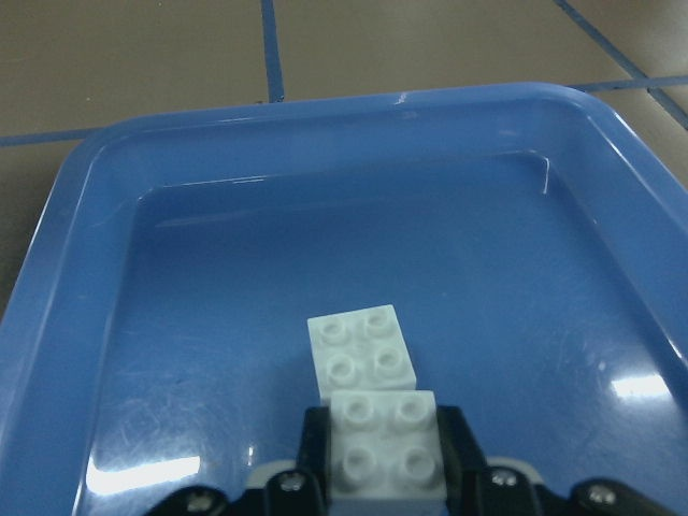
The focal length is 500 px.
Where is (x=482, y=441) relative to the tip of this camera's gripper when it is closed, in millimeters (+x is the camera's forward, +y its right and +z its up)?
(11, 35, -5)

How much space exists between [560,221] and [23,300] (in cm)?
22.9

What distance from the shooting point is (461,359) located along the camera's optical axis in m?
0.192

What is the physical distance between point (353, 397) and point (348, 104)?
16.1cm

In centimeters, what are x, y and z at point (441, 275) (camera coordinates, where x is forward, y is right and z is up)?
(22.0, 4.2, -0.8)

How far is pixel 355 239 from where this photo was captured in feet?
0.773

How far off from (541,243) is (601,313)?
42 millimetres

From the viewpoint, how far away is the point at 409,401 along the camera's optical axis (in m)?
0.149

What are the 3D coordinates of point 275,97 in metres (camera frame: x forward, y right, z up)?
(0.322, -0.045, 0.104)

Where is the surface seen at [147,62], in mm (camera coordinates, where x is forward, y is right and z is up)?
(356, -141, 139)

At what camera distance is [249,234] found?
0.238 m

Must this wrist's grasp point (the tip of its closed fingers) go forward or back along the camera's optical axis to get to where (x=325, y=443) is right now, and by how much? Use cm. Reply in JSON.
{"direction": "back", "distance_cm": 2.6}

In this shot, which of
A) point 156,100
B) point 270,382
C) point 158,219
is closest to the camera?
point 270,382

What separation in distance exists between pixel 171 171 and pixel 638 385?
23.0 cm

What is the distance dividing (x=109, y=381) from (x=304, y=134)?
0.146 metres

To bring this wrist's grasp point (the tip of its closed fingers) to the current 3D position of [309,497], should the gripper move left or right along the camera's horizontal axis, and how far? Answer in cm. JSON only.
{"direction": "left", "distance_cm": 2.0}

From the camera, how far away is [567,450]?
0.552ft

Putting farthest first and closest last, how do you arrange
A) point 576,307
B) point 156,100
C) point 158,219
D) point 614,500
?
1. point 156,100
2. point 158,219
3. point 576,307
4. point 614,500

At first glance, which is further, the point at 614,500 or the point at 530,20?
the point at 530,20

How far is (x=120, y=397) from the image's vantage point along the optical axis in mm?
183

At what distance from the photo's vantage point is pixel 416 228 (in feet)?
0.786

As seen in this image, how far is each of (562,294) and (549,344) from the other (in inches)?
1.09

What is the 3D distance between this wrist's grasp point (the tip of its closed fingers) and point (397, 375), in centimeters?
2.0

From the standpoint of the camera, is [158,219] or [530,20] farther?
[530,20]

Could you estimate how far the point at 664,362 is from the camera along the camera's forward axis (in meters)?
0.189

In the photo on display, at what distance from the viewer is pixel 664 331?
0.646ft

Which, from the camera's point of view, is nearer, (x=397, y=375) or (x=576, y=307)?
(x=397, y=375)
